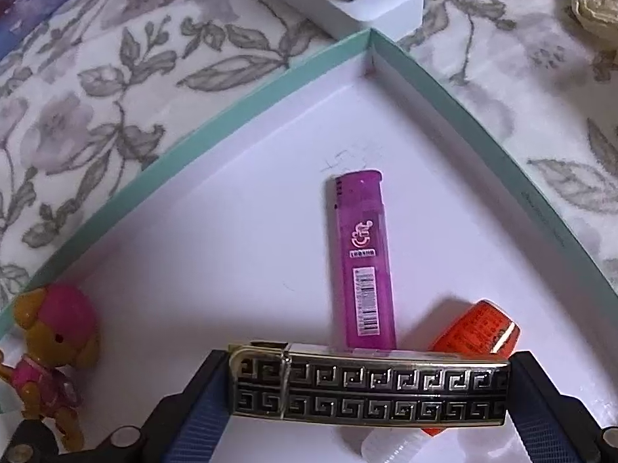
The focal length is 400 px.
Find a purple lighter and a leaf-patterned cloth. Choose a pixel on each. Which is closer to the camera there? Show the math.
Purple lighter: at (360, 207), depth ≈ 16.4 cm
Leaf-patterned cloth: at (178, 33), depth ≈ 21.5 cm
Comparison: 16.4 < 21.5
Closer: purple lighter
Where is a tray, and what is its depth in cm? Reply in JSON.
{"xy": [218, 248], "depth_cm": 17.5}
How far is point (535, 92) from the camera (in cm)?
19.0
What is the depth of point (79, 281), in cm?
17.2
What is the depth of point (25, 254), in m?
0.185
